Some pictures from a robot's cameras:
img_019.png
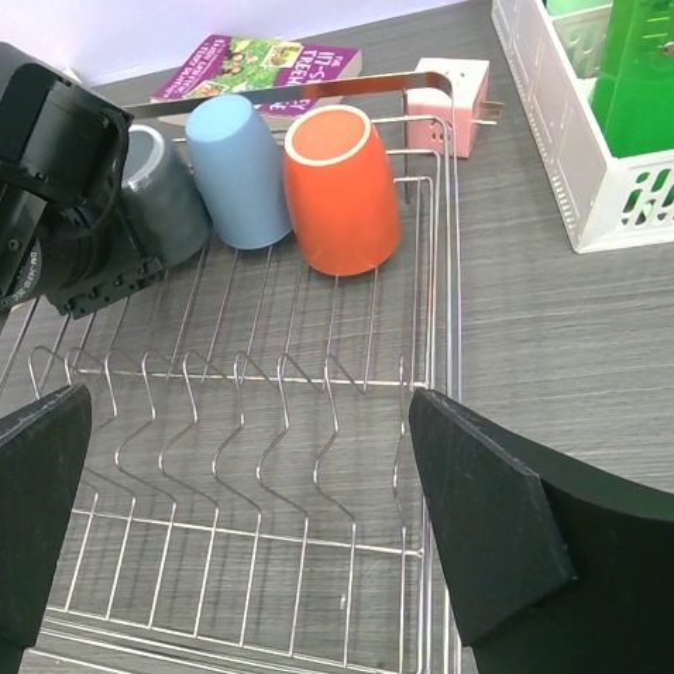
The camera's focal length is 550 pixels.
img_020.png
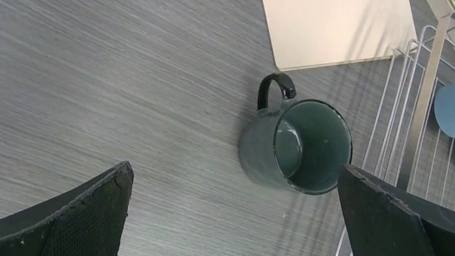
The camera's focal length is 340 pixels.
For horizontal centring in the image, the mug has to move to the left.
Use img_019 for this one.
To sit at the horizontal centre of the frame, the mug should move right.
